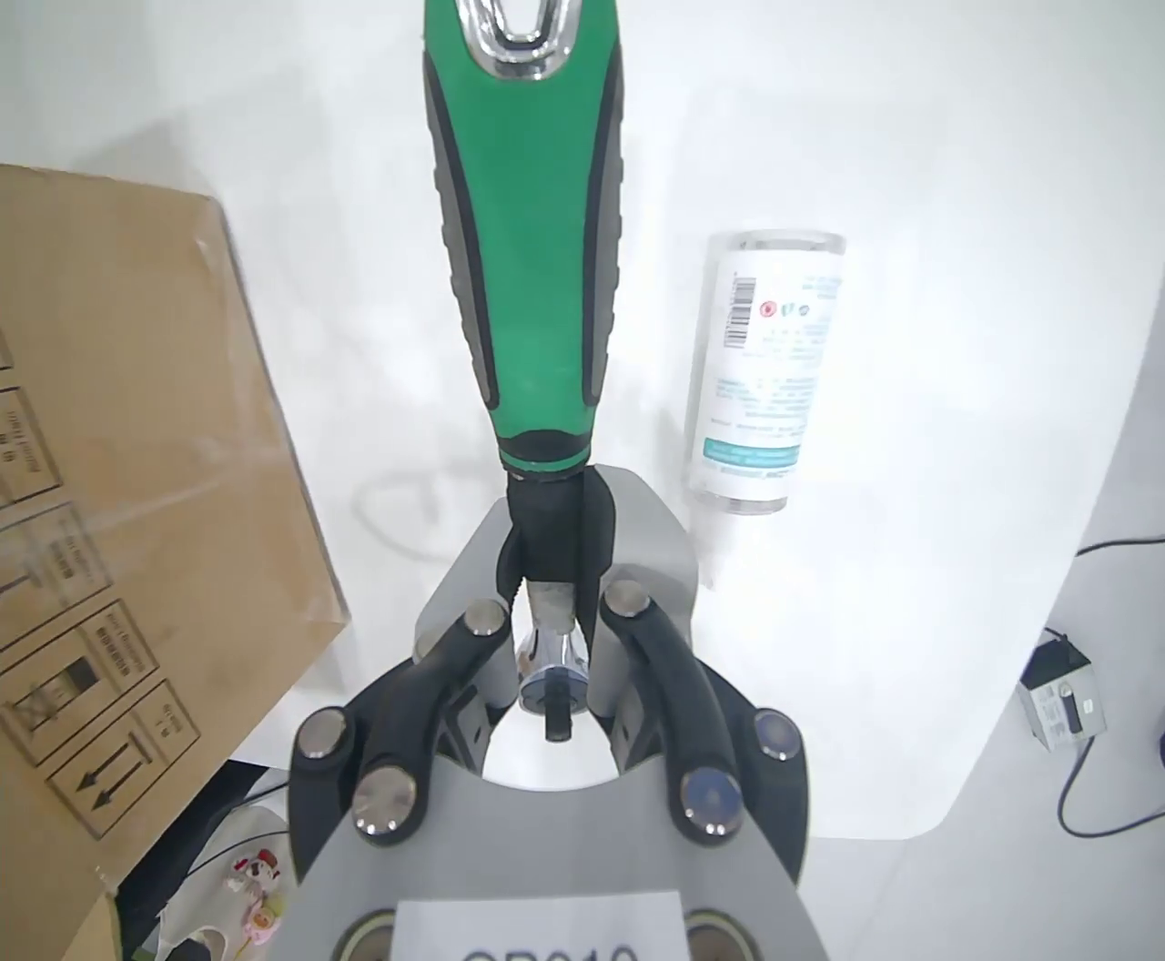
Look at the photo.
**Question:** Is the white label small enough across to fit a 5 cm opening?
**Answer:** yep

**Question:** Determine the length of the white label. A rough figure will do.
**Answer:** 8 cm

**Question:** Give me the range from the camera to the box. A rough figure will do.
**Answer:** 16 cm

